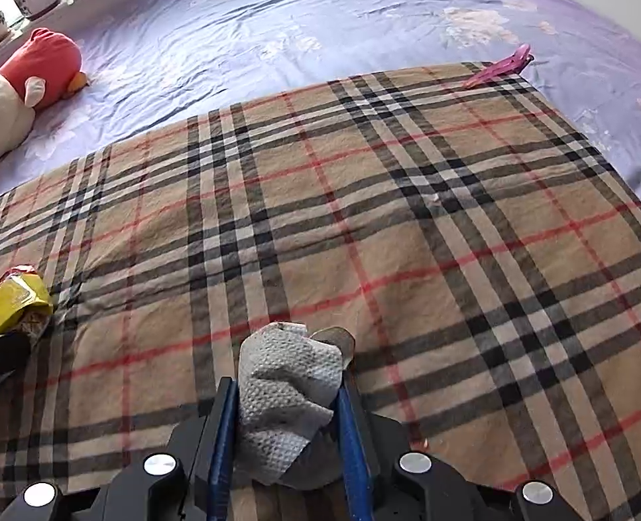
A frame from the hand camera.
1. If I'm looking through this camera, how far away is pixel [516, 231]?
6.5 in
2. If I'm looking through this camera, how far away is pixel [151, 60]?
36.5 in
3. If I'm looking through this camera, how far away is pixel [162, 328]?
6.3 in
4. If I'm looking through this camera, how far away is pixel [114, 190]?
9.2 in
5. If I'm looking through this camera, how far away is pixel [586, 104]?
23.8 in
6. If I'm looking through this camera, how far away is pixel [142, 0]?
48.4 in
